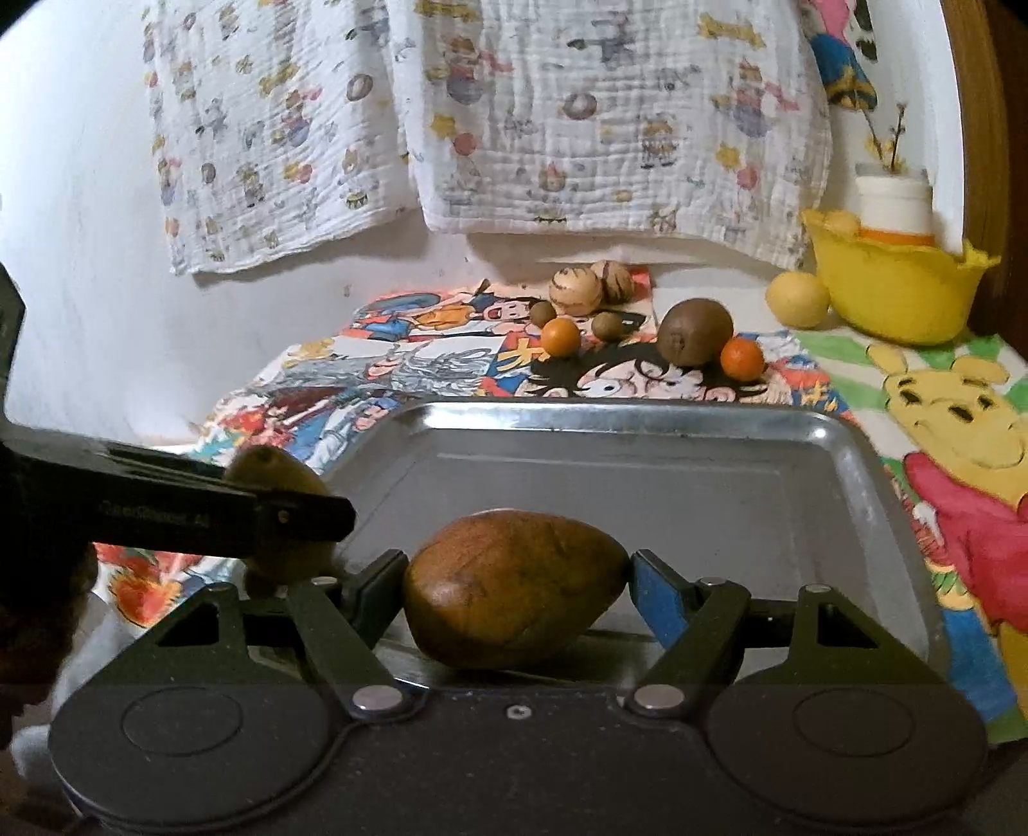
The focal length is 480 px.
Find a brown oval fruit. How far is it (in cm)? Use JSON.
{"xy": [514, 599], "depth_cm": 11.7}
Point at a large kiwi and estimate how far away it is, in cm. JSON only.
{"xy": [696, 332], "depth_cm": 32.0}
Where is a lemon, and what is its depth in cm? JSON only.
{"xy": [797, 299], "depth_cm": 37.4}
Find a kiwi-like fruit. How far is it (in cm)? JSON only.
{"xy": [277, 473], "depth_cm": 17.2}
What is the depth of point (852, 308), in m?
0.353
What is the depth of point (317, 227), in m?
0.563
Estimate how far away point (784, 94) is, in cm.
33.7
